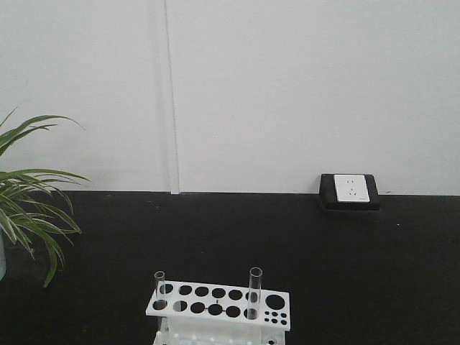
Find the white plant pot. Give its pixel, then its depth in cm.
(3, 244), 70.5 cm
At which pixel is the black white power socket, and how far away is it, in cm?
(338, 192), 98.7 cm
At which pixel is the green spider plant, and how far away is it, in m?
(29, 197), 0.803 m
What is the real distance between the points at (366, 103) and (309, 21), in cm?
26.7
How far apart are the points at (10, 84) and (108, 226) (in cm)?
46.4
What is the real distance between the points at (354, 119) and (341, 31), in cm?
23.3
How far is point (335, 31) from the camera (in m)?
0.880
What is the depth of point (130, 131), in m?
1.001
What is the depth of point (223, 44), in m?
0.894
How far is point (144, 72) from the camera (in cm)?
93.6
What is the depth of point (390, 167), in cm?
103.2
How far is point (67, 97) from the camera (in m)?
0.974
